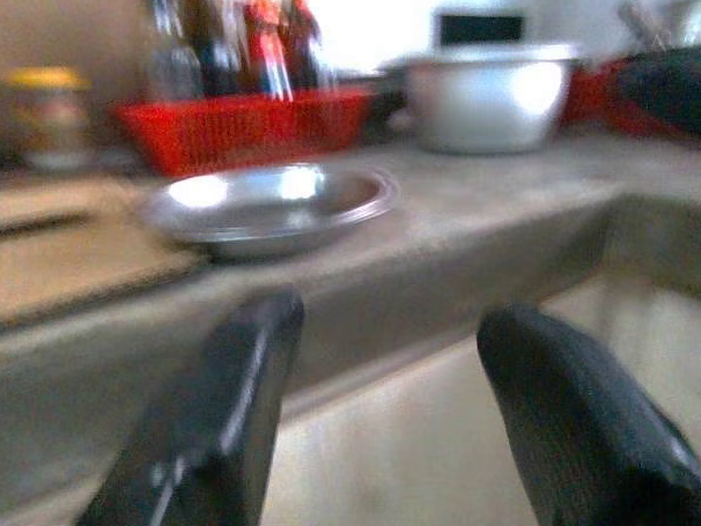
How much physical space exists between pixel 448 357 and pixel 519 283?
0.284 feet

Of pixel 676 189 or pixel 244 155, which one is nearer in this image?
pixel 676 189

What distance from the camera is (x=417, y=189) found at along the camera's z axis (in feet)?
1.47

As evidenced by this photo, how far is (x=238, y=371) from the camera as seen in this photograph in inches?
2.62

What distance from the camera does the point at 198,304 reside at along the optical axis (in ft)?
0.81

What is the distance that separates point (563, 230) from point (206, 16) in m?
0.47

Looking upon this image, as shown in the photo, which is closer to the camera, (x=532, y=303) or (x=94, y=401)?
(x=94, y=401)

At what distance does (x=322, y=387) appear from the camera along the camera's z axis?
29.9 centimetres

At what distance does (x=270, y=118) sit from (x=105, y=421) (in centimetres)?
42.1

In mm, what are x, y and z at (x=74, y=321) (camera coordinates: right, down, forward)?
(-136, 29, 233)

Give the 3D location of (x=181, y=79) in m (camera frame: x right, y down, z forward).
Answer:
(-0.190, -0.207, 0.530)

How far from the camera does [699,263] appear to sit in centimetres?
37.6

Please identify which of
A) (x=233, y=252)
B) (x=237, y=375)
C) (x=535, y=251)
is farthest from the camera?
(x=535, y=251)

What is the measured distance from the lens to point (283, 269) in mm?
281

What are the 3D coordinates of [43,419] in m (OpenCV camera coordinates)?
(-0.140, 0.071, 0.216)

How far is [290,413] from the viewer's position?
291mm

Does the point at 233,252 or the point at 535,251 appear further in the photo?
the point at 535,251

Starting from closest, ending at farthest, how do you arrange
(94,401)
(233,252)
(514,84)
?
(94,401), (233,252), (514,84)

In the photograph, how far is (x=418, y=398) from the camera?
0.35m

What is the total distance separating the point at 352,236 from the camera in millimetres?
330

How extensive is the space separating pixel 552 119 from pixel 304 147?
328 millimetres

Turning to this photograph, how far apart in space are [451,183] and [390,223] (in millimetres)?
145

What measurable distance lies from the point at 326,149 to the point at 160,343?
0.46m
